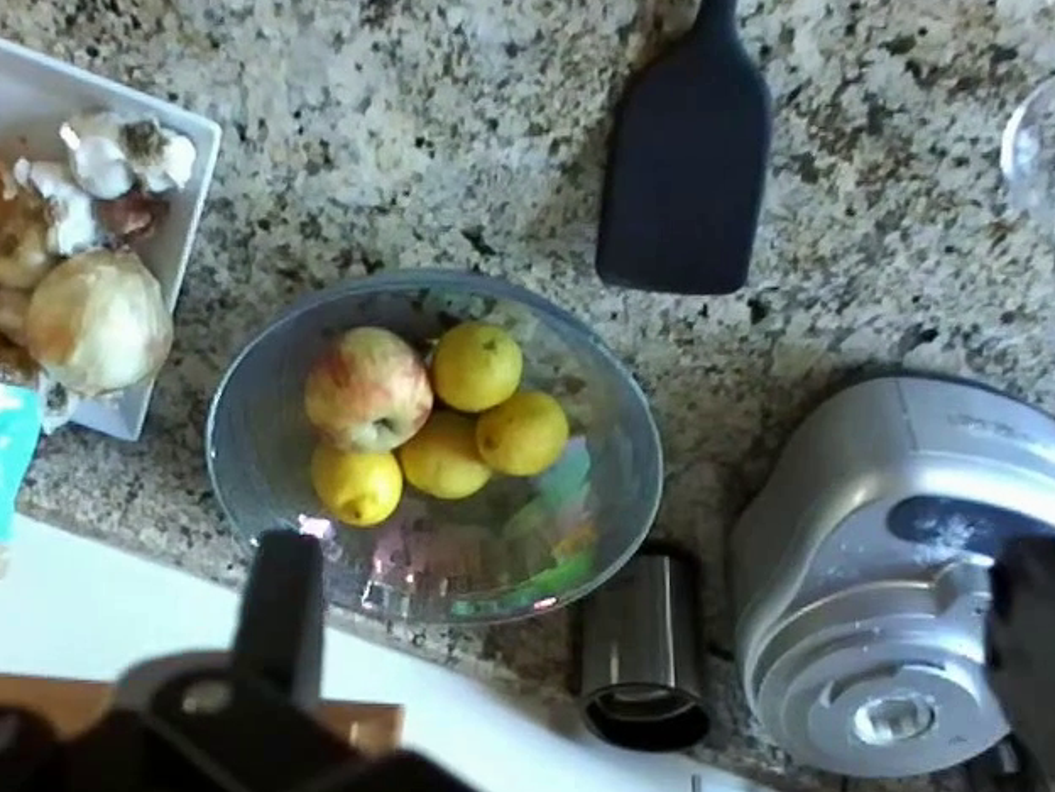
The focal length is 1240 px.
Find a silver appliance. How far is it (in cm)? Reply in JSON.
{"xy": [925, 471], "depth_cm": 74.4}
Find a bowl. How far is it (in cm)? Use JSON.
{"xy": [482, 559], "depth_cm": 85.3}
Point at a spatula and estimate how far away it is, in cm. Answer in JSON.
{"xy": [692, 119], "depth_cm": 71.7}
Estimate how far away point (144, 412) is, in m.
0.896
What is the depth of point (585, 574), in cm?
84.1
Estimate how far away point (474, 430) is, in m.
0.844
